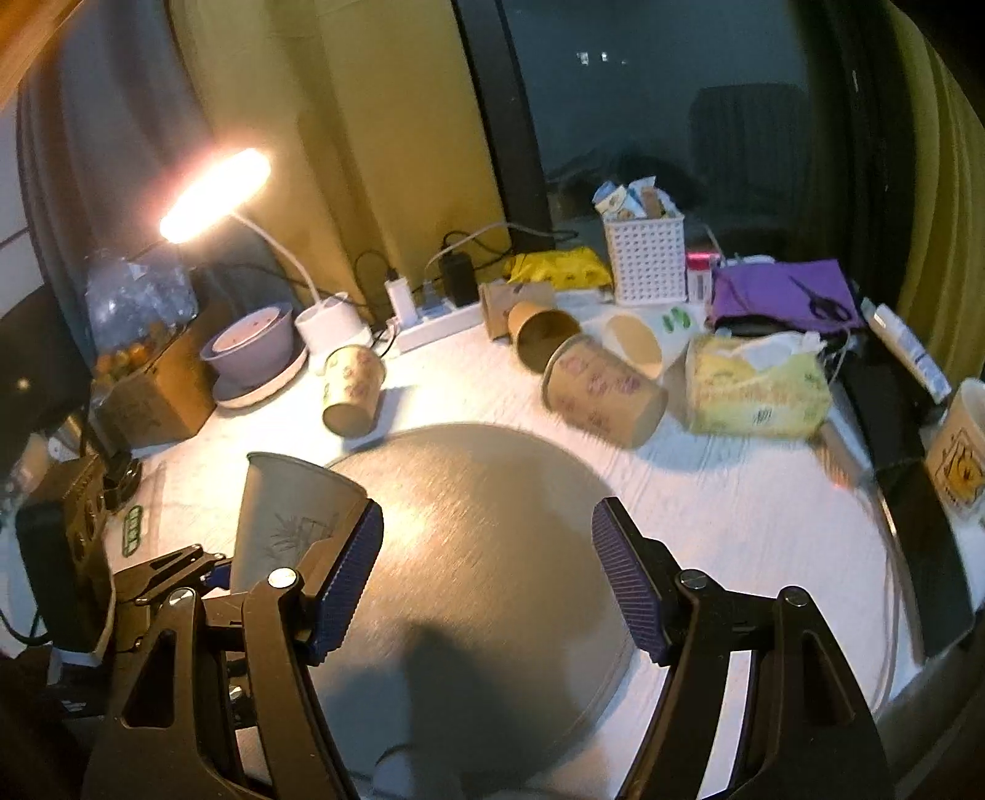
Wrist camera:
Seen from the wrist camera, is moving the power strip at (442, 320) toward the printed brown cup at (607, 398) a move to the right or to the left? Format: JSON
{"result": "right"}

With the gripper camera view in mind, would the printed brown cup at (607, 398) be wider than 2.5 centimeters? Format: JSON
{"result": true}

Does the printed brown cup at (607, 398) have to move farther from or closer to the camera to get to the power strip at (442, 320)? Format: JSON
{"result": "farther"}

